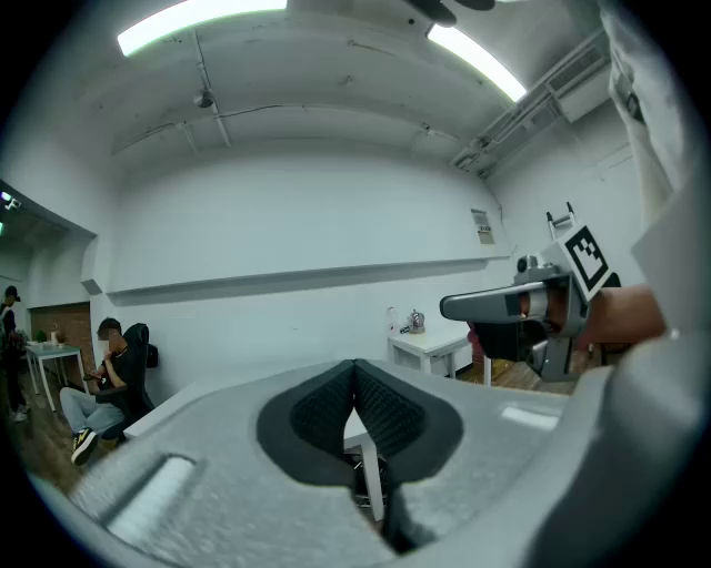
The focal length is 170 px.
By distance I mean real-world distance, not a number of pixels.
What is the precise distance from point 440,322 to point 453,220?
130.3 cm

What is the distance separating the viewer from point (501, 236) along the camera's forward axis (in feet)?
7.095

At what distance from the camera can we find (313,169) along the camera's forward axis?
1562mm

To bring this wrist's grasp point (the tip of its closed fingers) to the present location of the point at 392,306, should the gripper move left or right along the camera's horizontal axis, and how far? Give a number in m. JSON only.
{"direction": "right", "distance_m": 0.382}

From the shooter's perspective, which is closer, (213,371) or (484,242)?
(213,371)

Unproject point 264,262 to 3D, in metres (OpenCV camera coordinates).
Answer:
(-0.765, -0.157, 1.327)

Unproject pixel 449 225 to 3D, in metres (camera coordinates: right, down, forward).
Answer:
(1.176, -0.686, 1.869)

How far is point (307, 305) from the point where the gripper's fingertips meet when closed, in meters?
1.476

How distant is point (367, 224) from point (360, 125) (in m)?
1.272

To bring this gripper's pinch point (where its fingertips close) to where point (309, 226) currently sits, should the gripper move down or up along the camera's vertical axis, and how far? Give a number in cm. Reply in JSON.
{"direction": "up", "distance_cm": 54.6}

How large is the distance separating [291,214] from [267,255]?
44.4 cm

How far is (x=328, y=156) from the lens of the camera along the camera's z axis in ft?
5.348

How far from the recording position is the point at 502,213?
88.75 inches

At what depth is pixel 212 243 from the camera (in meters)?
1.234

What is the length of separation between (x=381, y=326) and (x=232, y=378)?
154.1 centimetres

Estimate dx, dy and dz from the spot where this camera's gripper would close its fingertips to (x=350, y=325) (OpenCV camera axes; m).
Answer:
(-0.048, 0.376, 1.452)

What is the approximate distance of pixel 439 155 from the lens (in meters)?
2.072

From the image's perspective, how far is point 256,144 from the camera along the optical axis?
1.454 m

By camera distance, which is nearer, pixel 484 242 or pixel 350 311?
pixel 350 311

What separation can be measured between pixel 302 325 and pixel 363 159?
1967mm

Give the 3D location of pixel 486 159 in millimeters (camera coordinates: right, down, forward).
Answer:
(2186, -2031, 1991)

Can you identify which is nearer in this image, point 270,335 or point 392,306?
point 270,335

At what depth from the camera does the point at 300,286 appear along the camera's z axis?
1.518m

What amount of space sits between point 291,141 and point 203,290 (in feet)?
6.203

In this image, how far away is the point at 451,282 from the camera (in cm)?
191.0
